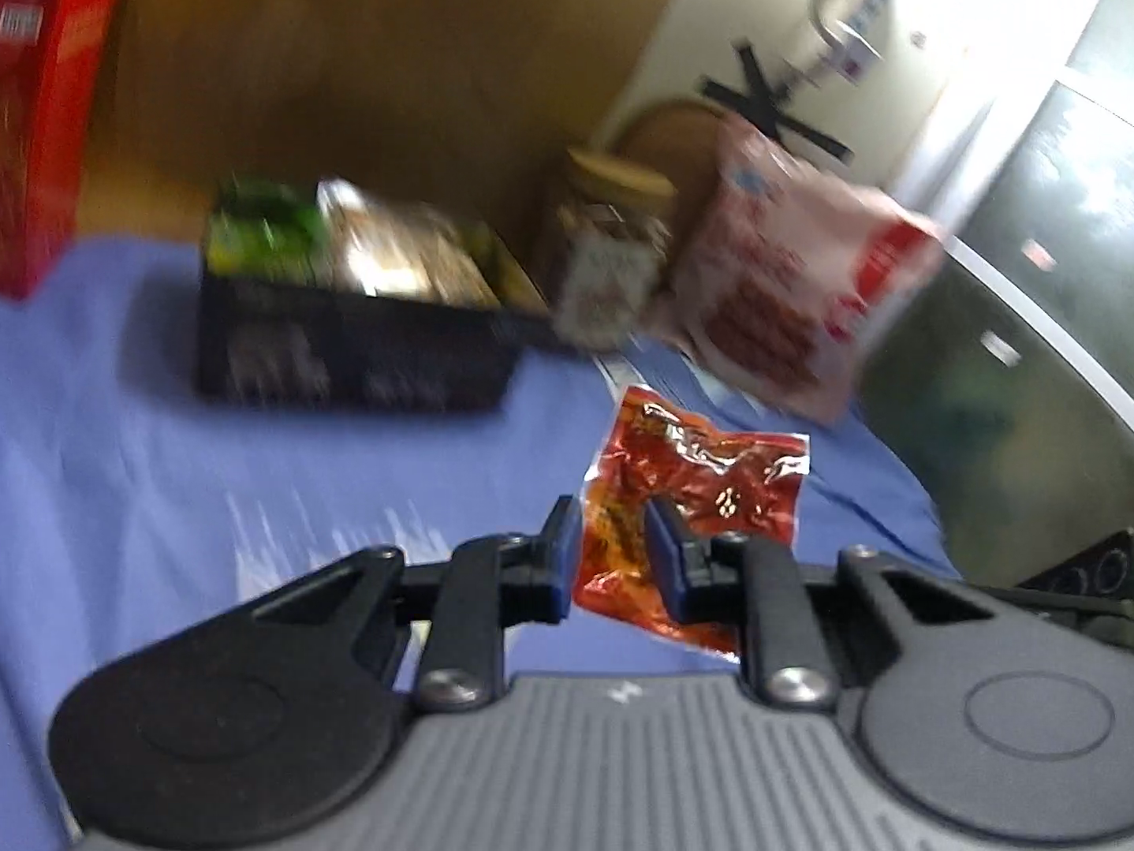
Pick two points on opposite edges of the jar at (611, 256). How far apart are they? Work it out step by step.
True span ≈ 10.2 cm
Edge pixels: (541, 236), (660, 270)
Span in pixels = √((660 - 541)² + (270 - 236)²) = 124 px
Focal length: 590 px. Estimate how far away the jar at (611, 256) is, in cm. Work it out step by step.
Distance = focal length × true span / span in pixels = 590 × 10.2 / 124 = 48.5 cm
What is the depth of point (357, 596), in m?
0.075
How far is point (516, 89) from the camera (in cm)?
42.2
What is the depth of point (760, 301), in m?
0.532
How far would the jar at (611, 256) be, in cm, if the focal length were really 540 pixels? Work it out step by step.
Distance = focal length × true span / span in pixels = 540 × 10.2 / 124 = 44.4 cm
